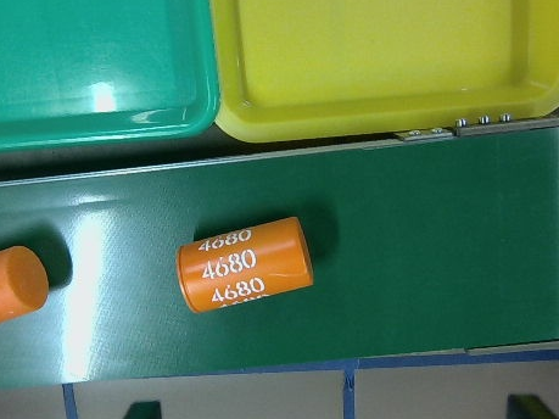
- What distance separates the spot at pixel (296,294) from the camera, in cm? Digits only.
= 39.8
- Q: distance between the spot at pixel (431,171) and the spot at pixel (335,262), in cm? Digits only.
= 9.0
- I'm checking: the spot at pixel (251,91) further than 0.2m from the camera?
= Yes.
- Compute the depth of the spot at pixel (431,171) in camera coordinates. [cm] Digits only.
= 37.3
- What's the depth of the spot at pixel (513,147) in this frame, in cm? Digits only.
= 36.7
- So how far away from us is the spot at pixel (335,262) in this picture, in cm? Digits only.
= 39.1
